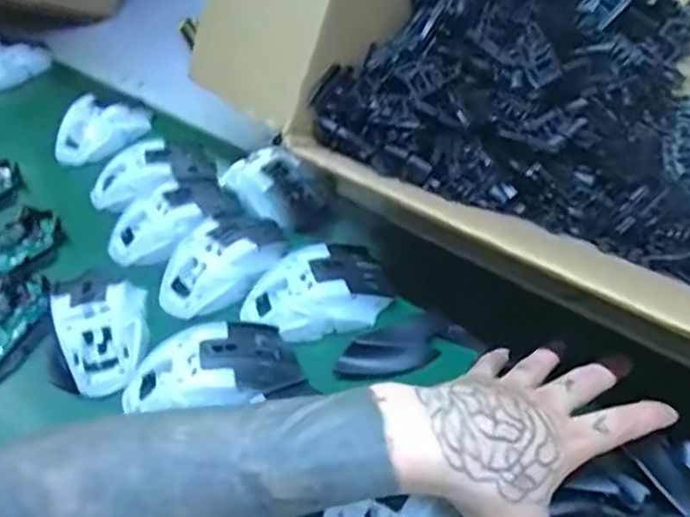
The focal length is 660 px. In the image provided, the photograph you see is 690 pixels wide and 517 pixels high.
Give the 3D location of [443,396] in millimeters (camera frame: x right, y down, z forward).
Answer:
(49, 69, 330)

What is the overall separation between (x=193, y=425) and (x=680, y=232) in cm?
35.0

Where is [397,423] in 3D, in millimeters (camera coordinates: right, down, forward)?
(25, 78, 311)

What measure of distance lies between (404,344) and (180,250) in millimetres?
193

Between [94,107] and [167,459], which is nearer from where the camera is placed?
[167,459]

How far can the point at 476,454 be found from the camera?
31.3 centimetres

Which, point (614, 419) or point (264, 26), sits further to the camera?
point (264, 26)

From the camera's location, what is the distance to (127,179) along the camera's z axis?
59.6cm

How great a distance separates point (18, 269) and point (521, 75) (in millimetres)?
430

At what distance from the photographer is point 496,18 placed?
0.486 meters

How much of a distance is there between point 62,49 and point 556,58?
670 millimetres

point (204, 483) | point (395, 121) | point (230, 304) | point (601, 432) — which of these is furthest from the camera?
point (230, 304)

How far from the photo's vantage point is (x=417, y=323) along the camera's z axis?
47.1 centimetres

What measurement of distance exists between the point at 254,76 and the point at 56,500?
490 millimetres

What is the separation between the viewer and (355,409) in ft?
1.031

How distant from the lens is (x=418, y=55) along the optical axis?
0.471 m

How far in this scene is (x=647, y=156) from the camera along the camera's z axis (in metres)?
0.491

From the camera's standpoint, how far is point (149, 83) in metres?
0.772

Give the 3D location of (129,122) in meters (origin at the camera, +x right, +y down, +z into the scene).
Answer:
(-0.224, -0.141, 0.676)

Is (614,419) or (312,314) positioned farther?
(312,314)

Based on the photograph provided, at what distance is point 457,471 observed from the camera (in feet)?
1.011

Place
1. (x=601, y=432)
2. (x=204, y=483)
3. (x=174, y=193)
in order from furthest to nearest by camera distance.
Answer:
(x=174, y=193) > (x=601, y=432) > (x=204, y=483)

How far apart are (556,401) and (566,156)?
0.205 metres
